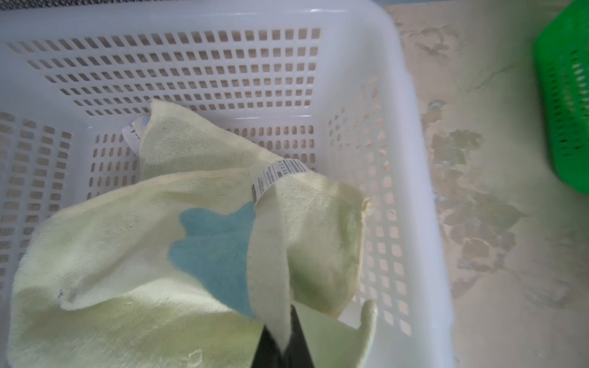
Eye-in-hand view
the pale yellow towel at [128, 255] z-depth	6.3 inches
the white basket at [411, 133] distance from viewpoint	5.1 inches
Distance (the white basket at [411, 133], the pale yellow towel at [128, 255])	8.6 inches
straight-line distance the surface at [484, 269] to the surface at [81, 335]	13.8 inches
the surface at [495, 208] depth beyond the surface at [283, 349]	6.2 inches
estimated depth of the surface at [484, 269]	8.3 inches
